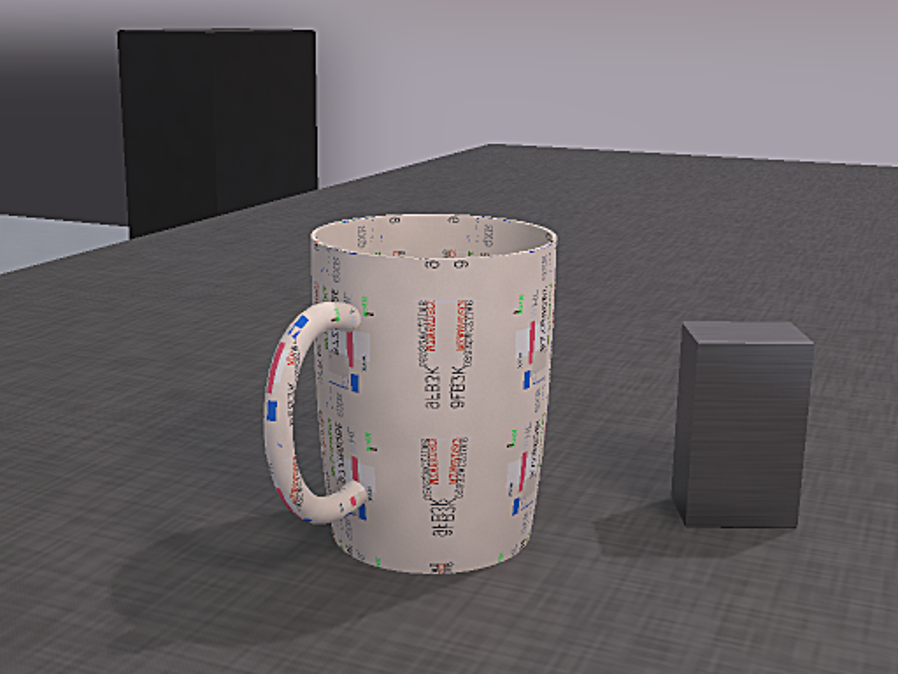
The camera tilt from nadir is 75 degrees.
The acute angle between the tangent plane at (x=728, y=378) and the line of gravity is 0 degrees.
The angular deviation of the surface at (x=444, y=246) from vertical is 0 degrees.
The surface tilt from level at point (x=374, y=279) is 90 degrees.
